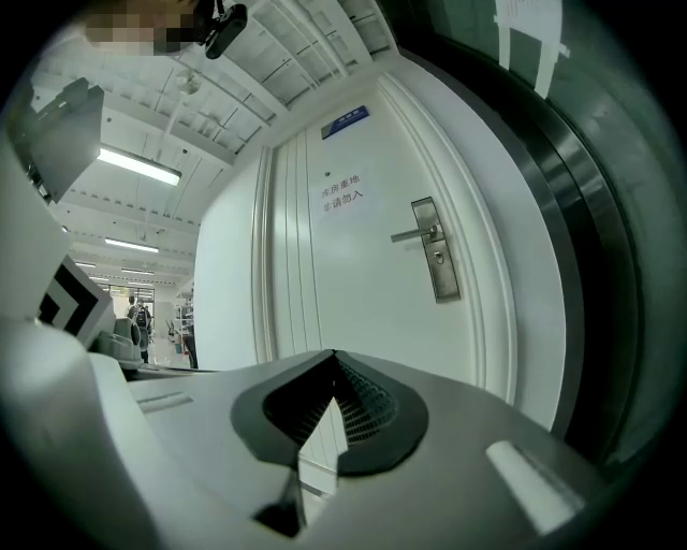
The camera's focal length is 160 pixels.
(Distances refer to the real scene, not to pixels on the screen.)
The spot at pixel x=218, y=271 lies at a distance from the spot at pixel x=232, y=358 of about 27.3 inches.
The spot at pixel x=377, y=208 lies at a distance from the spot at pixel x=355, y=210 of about 3.5 inches.
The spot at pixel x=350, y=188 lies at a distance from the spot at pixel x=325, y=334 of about 23.9 inches.
